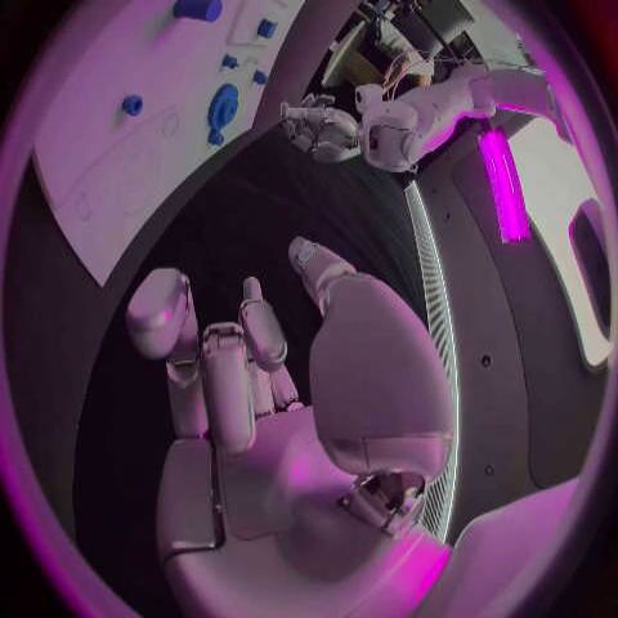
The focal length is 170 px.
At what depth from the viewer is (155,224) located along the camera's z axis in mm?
192

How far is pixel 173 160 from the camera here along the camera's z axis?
0.153m

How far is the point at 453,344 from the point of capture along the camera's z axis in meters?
1.016

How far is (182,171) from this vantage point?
0.606 ft
